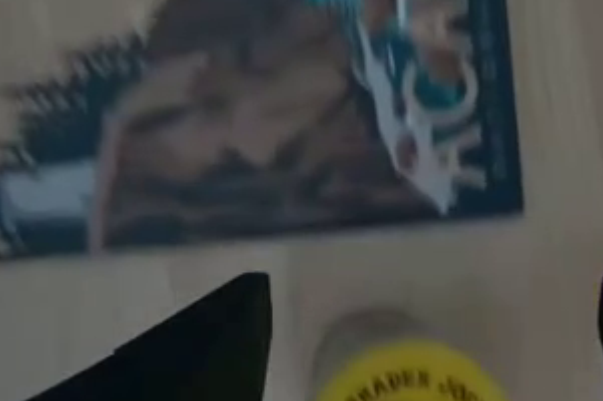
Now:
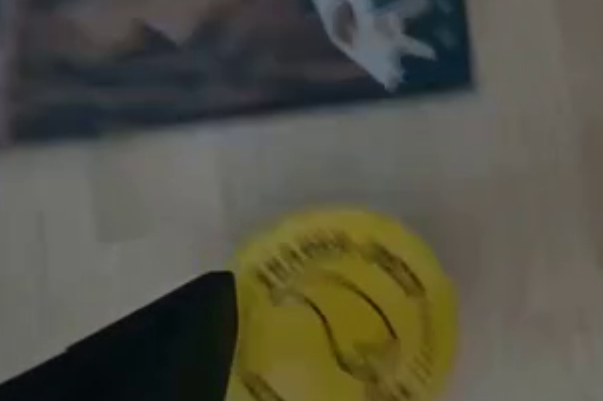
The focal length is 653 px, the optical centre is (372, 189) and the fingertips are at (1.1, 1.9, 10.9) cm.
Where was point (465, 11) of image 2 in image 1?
[517, 143]
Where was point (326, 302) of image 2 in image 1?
out of view
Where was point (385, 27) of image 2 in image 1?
[443, 157]
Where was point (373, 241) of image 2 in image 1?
[449, 376]
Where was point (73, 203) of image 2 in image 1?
[157, 305]
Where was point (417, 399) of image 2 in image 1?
out of view
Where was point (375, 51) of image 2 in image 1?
[434, 178]
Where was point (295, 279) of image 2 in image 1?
out of view
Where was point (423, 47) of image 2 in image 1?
[477, 175]
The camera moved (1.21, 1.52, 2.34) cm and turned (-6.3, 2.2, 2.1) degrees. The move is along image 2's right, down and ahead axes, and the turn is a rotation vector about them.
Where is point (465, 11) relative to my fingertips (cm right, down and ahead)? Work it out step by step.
Same point in image 1: (517, 143)
Lens distortion: small
Without the rotation = (517, 143) rotated by (6.3, -2.2, -2.1) degrees = (490, 66)
Shift in y = 66 − 11 = 55 px
Pixels from centre = 66 − 189 = -123 px
Depth = (focal length × move down − pixels from centre × move ahead) ÷ shift = (653 × 1.52 − (-123) × 2.34) ÷ 55 = (992.56 − (-287.82)) ÷ 55 = 1280.38 ÷ 55 = 23.3 cm
Right of the camera = (x − centre x) × depth ÷ focal length = (465 − 372) × 23.3 ÷ 653 = 3.3 cm
Down from the camera = (y − centre y) × depth ÷ focal length = (11 − 189) × 23.3 ÷ 653 = -6.4 cm
Offset = (right, down, depth) − fingertips = (3.3, -6.4, 23.3) − (1.1, 1.9, 10.9) = (2.2, -8.3, 12.4) cm
Between the fingers? no
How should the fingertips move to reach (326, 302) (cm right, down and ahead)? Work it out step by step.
Same point in image 1: out of view, so can't triangulate
Estimated depth ≈ 12.3 cm
Right of the camera = (x − centre x) × depth ÷ focal length = (326 − 372) × 12.3 ÷ 653 = -0.9 cm
Down from the camera = (y − centre y) × depth ÷ focal length = (302 − 189) × 12.3 ÷ 653 = 2.1 cm
Offset = (right, down, depth) − fingertips = (-0.9, 2.1, 12.3) − (1.1, 1.9, 10.9) = (-2.0, 0.2, 1.4) cm
Between the fingers? maybe
